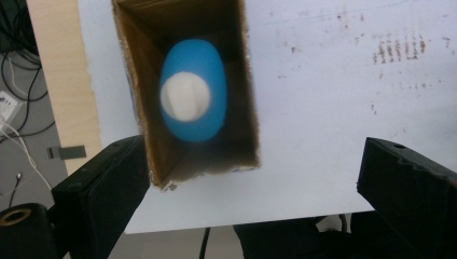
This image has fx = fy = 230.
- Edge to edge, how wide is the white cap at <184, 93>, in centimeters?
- 3.3 cm
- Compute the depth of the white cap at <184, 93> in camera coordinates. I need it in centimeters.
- 14.8 cm
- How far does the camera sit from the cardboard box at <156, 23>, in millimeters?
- 240 mm
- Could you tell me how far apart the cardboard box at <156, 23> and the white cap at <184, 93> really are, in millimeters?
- 135 mm
